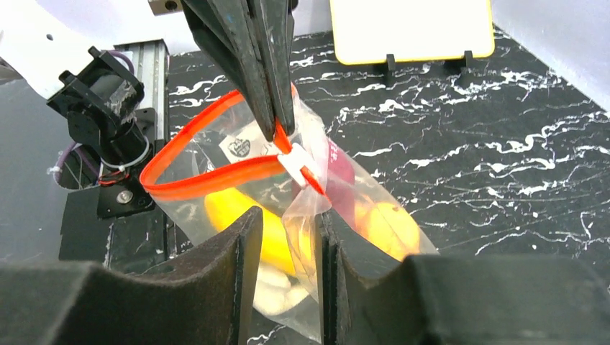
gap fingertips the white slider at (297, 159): 1.1in
